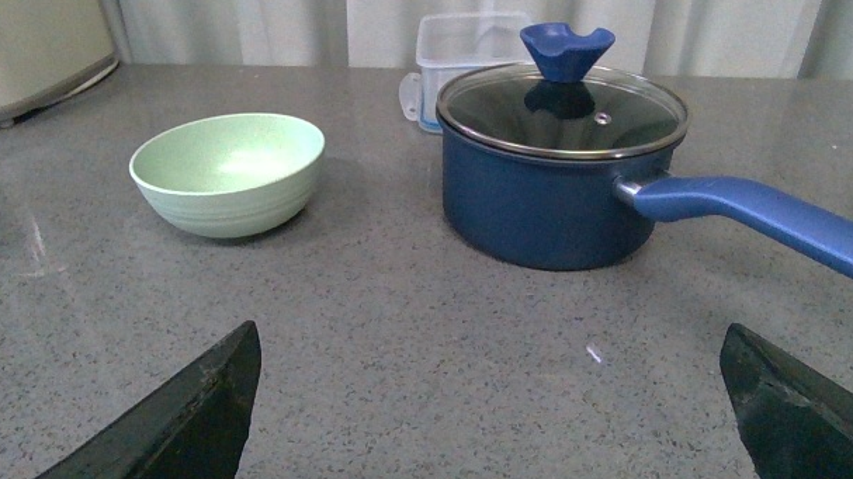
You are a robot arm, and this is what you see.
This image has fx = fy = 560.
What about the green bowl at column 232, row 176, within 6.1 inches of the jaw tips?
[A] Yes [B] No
B
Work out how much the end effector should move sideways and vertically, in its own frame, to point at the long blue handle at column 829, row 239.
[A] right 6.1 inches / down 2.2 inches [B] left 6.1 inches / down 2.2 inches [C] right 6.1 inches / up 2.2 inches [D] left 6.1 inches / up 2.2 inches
A
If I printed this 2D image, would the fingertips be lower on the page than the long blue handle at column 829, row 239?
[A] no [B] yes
B
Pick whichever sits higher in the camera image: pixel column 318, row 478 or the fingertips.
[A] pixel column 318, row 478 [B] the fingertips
B
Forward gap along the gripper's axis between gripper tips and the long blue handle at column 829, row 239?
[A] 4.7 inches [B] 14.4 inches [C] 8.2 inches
A
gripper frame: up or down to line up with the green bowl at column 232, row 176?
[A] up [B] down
B
